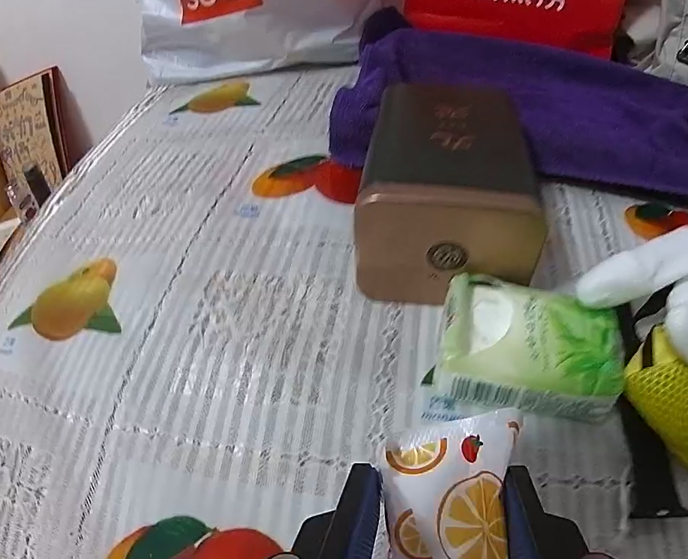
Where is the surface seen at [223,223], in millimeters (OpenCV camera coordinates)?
(-74, -35, 275)

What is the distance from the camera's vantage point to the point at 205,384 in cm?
19.8

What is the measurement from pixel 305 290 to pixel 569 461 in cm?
14.7

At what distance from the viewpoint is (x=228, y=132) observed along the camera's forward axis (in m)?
0.356

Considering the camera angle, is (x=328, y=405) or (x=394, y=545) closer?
(x=394, y=545)

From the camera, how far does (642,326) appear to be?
199mm

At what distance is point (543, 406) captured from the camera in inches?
6.46

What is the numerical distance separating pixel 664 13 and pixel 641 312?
408mm

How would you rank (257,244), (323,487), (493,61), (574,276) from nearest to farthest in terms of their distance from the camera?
(323,487), (574,276), (257,244), (493,61)

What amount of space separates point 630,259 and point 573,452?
0.087 metres

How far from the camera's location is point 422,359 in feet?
0.652

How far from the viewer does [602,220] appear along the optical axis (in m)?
0.260

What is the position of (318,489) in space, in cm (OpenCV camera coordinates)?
(-1.2, 7.8, 16.1)

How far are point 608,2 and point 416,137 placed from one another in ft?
1.153

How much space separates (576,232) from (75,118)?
78.6 cm

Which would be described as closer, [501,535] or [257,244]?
[501,535]

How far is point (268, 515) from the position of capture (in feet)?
0.509

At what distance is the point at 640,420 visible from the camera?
16.2 cm

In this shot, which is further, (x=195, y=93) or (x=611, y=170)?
(x=195, y=93)

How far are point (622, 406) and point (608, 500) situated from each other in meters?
0.045

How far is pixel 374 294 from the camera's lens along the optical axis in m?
0.220

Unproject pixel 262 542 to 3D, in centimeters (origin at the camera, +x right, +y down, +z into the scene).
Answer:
(-3.4, 9.4, 14.8)

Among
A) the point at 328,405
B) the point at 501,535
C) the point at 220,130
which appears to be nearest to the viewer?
the point at 501,535
